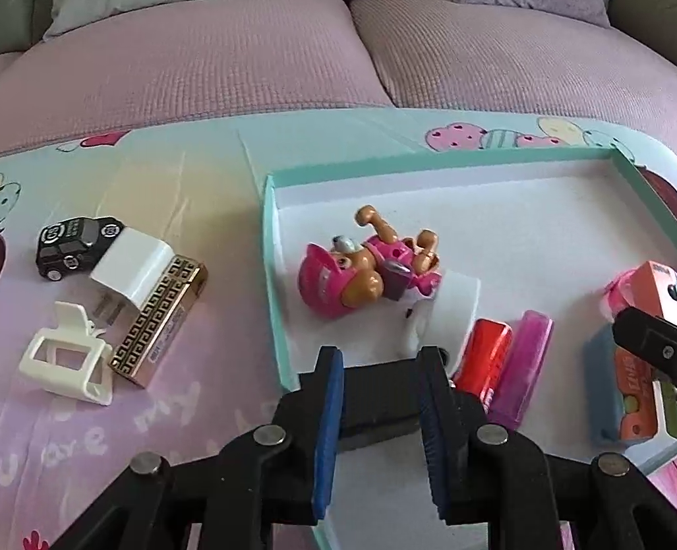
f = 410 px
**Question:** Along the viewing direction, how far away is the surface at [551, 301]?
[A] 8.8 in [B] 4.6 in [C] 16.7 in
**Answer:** A

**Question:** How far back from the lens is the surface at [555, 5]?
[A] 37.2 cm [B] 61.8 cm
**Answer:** B

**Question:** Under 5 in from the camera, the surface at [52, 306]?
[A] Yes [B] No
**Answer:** B

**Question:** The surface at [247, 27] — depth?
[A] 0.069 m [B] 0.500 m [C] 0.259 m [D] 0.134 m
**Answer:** B

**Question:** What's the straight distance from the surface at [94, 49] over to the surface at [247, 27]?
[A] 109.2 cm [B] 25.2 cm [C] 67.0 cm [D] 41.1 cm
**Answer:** B

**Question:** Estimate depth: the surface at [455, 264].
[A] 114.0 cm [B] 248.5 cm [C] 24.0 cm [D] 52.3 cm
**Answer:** C

